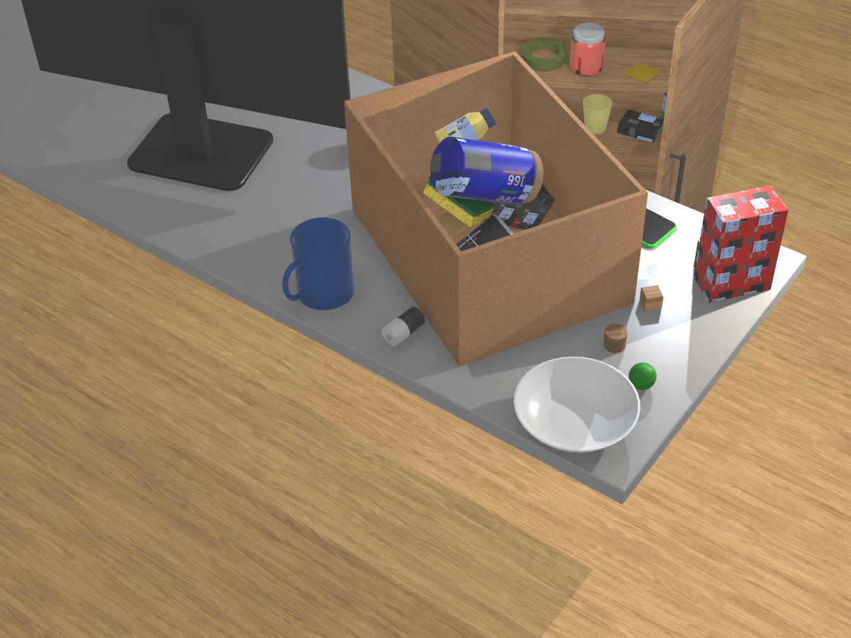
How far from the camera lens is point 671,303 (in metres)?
2.040

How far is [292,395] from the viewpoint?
302.4 cm

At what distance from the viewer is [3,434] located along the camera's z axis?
2.960 meters

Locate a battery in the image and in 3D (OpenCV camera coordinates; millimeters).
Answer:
(403, 326), at (-33, 11, 1975)

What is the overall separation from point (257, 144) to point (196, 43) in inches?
9.26

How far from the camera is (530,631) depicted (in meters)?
2.574

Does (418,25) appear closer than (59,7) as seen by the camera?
No

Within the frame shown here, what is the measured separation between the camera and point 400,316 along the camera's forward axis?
1.988m

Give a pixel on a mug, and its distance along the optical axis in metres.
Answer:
[320, 273], 1.991 metres

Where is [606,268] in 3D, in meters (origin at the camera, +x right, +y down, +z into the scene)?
(0.267, -0.075, 1.956)

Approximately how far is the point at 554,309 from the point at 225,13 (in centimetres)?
70.2

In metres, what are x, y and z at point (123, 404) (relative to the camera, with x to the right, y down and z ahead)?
(-0.685, 0.194, 3.015)

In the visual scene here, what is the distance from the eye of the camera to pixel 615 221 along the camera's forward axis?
6.219ft

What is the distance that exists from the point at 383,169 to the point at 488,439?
1.074 metres

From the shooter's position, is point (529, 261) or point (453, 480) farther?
point (453, 480)

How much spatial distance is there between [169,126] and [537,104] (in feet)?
2.255

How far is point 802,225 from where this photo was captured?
339.9 cm

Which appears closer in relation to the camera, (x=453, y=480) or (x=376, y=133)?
(x=376, y=133)

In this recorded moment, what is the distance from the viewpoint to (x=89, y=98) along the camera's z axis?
96.63 inches
